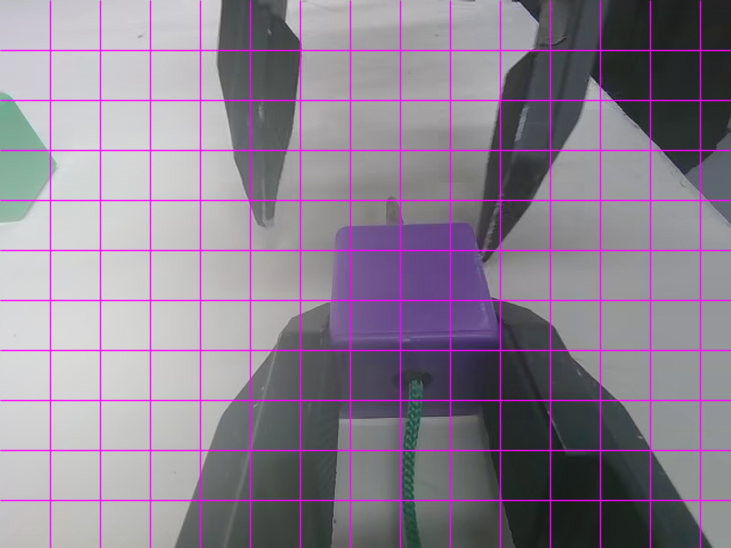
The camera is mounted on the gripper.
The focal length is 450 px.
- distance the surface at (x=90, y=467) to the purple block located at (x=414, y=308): 71 millimeters
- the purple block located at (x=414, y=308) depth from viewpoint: 78 millimeters
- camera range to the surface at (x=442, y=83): 190 millimeters
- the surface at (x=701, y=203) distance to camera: 131 millimeters
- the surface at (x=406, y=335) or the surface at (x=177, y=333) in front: the surface at (x=406, y=335)
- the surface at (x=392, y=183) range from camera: 143 millimeters
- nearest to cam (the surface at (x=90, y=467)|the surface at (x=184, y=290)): the surface at (x=90, y=467)
